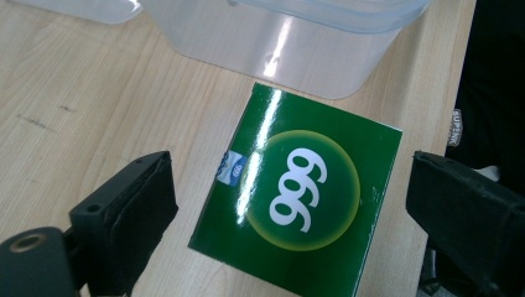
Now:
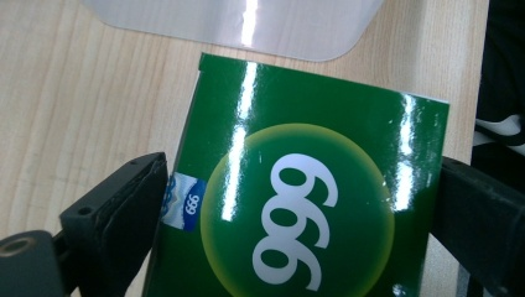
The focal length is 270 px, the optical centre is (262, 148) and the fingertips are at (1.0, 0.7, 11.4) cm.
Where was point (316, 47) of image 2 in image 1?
[328, 88]
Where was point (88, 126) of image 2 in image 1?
[151, 123]
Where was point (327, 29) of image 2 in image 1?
[338, 76]
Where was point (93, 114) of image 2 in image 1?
[156, 115]
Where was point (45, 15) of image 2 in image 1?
[134, 41]
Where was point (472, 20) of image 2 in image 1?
[447, 84]
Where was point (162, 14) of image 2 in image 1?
[219, 50]
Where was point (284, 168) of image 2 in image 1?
[296, 155]
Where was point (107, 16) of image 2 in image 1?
[178, 47]
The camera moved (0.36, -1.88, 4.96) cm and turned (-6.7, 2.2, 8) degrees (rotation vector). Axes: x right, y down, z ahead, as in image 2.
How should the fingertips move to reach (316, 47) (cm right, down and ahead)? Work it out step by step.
Match in image 1: (328, 88)
Lens distortion: small
Corrected for the turn = (328, 88) rotated by (6.7, -2.2, -8) degrees = (308, 46)
Parallax in x = 308 − 316 = -8 px, too small to triangulate
Estimated depth ≈ 16.2 cm
Right of the camera = (x − centre x) × depth / focal length = (316 − 262) × 16.2 / 270 = 3.2 cm
Down from the camera = (y − centre y) × depth / focal length = (47 − 148) × 16.2 / 270 = -6.1 cm
From the fingertips = (right, down, depth) − fingertips = (3.2, -6.1, 16.2) − (1.0, 0.7, 11.4) = (2.2, -6.8, 4.8) cm
Would the fingertips close on that exact spot? no
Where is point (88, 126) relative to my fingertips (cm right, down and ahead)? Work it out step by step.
Match in image 1: (151, 123)
Lens distortion: small
Corrected for the turn = (151, 123) rotated by (6.7, -2.2, -8) degrees = (132, 107)
Parallax in x = 132 − 88 = 44 px
Pixels from centre = 132 − 262 = -130 px
Depth = (focal length × move right − pixels from centre × move ahead) / parallax = (270 × 0.36 − (-130) × 4.96) / 44 = (97.2 − (-644.8)) / 44 = 742 / 44 = 16.9 cm
Right of the camera = (x − centre x) × depth / focal length = (88 − 262) × 16.9 / 270 = -10.9 cm
Down from the camera = (y − centre y) × depth / focal length = (126 − 148) × 16.9 / 270 = -1.4 cm
From the fingertips = (right, down, depth) − fingertips = (-10.9, -1.4, 16.9) − (1.0, 0.7, 11.4) = (-11.9, -2.1, 5.5) cm
Would the fingertips close on that exact spot? no
